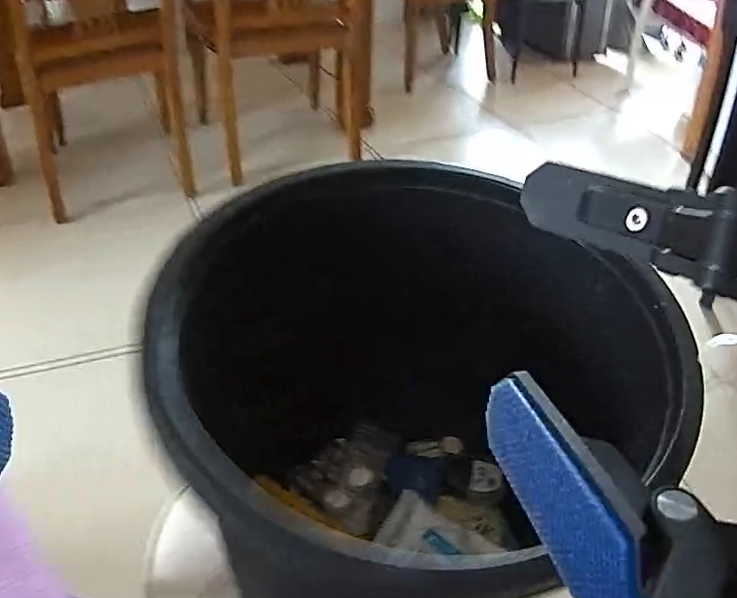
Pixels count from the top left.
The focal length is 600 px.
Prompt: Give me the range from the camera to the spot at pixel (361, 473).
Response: About 0.49 m from the camera.

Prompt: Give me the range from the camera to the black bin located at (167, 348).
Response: About 0.25 m from the camera.

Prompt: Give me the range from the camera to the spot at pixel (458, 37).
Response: About 2.88 m from the camera.

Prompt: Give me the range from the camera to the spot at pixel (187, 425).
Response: About 0.22 m from the camera.

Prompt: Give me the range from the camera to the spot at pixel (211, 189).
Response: About 1.69 m from the camera.

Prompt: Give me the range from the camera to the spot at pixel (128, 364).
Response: About 1.17 m from the camera.

